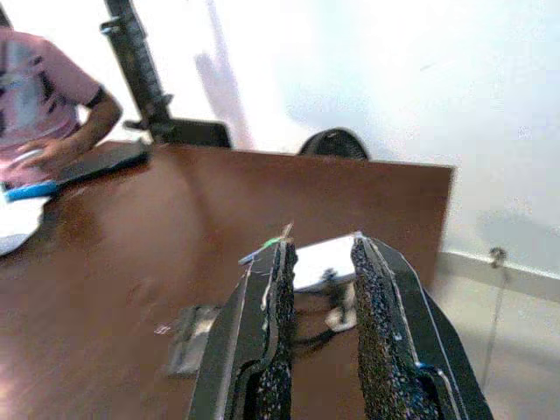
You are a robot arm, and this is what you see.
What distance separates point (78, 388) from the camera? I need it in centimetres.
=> 26.5
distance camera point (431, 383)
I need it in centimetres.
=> 6.4
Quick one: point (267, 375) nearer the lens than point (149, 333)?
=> Yep
